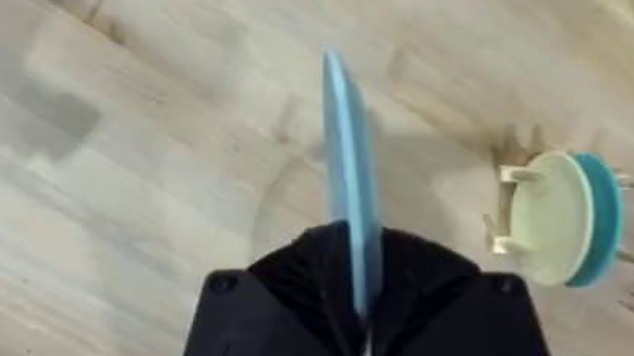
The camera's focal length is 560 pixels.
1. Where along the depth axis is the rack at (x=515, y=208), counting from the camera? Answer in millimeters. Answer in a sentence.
That's 515 mm.
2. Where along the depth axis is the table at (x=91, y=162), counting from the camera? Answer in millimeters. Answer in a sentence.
That's 525 mm.
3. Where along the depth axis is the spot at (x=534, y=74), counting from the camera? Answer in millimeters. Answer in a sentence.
That's 523 mm.
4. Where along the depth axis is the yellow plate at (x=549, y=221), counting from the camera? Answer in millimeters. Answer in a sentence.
That's 464 mm.
